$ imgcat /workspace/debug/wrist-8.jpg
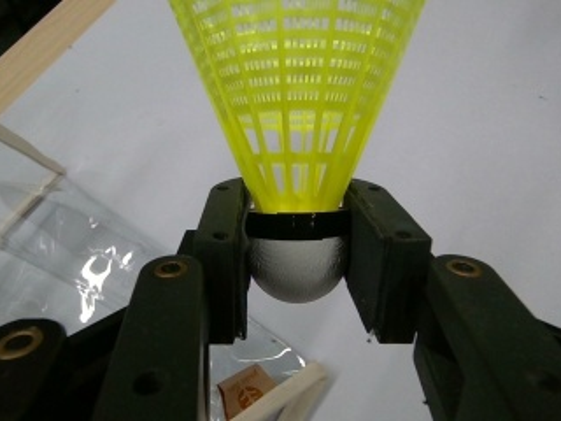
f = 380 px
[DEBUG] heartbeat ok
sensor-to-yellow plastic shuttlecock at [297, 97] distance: 70 mm
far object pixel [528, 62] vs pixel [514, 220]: pixel [528, 62]
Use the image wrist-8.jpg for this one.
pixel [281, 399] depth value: 183 mm
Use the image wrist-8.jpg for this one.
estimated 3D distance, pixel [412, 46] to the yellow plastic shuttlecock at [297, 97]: 270 mm
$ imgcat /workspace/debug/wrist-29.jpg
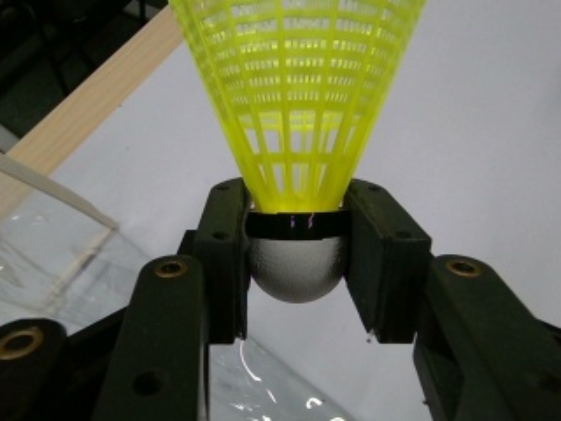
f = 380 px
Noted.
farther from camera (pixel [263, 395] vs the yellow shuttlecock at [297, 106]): pixel [263, 395]
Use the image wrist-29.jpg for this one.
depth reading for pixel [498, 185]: 282 mm
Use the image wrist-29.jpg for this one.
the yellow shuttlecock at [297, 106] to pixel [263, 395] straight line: 213 mm
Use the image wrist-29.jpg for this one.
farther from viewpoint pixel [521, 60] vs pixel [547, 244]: pixel [521, 60]
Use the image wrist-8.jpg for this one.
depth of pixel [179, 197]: 266 mm
